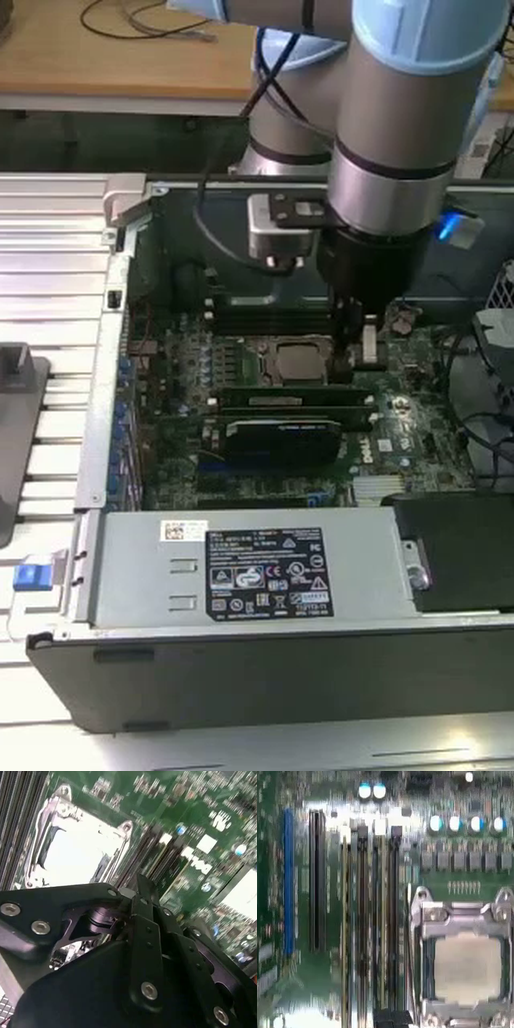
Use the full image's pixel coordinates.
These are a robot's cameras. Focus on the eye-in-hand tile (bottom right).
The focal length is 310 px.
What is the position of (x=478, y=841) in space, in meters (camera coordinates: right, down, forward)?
(0.061, -0.038, 0.207)

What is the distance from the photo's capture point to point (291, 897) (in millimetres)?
195

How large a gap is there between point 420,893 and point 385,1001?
0.074 m

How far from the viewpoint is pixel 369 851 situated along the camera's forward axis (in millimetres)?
198

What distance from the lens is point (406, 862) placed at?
8.00 inches

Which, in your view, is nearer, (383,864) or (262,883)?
(262,883)

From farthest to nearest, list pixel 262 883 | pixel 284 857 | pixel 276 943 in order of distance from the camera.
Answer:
pixel 284 857 > pixel 276 943 > pixel 262 883

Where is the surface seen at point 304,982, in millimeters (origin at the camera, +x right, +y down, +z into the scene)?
(-53, 54, 197)

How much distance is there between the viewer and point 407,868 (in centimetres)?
20.3

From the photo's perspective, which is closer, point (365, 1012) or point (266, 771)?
point (266, 771)

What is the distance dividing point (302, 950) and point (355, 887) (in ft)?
0.175

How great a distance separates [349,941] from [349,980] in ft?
0.082

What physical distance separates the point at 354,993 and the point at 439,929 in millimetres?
68

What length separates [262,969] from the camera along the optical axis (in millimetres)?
144

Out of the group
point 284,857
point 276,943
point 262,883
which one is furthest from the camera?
point 284,857

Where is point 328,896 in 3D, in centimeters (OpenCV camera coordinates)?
(-3.7, -0.2, 19.8)

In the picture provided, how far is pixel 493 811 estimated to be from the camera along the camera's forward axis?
0.684 ft

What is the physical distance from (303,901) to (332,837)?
4.5 centimetres

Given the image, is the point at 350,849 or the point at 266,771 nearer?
the point at 266,771

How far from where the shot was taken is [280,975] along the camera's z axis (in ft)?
0.587

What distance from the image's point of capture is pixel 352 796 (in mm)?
201

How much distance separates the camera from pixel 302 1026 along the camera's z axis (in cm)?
19.6
